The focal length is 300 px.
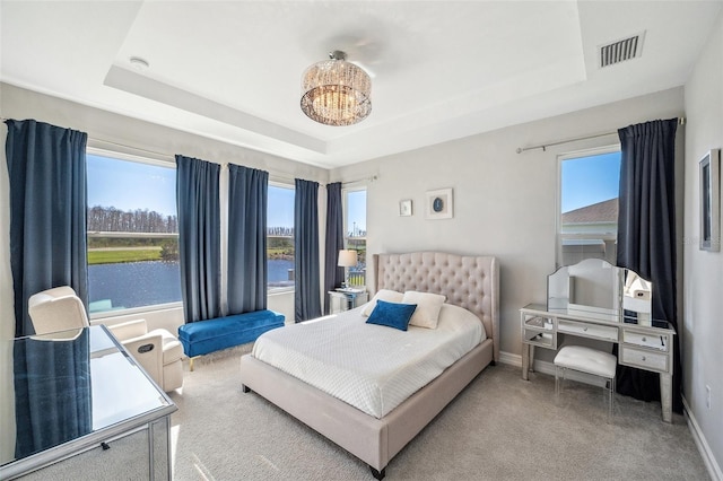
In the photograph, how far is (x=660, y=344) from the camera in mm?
2330

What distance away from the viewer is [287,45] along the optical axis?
229 cm

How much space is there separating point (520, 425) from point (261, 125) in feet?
12.7

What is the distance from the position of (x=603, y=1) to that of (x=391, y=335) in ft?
8.82

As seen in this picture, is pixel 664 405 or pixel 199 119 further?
pixel 199 119

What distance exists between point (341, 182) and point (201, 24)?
10.5 feet

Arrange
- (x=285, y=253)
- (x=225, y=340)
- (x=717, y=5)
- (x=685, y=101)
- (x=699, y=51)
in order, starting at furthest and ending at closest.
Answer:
(x=285, y=253) > (x=225, y=340) > (x=685, y=101) > (x=699, y=51) > (x=717, y=5)

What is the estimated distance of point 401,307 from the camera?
3.19 metres

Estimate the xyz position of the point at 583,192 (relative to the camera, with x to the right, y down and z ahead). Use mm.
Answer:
(2213, -479, 3039)

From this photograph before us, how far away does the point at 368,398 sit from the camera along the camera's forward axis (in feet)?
6.26

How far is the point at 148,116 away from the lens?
315 cm

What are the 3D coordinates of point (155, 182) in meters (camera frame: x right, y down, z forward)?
(-2.37, -0.67, 3.50)

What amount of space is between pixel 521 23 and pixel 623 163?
162 centimetres

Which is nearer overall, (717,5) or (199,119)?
(717,5)

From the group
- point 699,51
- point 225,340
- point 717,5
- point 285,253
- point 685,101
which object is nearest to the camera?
point 717,5

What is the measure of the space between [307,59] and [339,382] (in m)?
2.49

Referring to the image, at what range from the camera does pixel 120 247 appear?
326 centimetres

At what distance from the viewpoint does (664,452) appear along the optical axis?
6.55 ft

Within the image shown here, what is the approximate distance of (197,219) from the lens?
358 centimetres

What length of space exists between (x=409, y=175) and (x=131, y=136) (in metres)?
3.27

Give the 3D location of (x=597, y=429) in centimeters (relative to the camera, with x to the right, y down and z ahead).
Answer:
(173, 139, 224)

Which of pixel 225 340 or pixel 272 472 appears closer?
pixel 272 472

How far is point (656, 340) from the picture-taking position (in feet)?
7.74
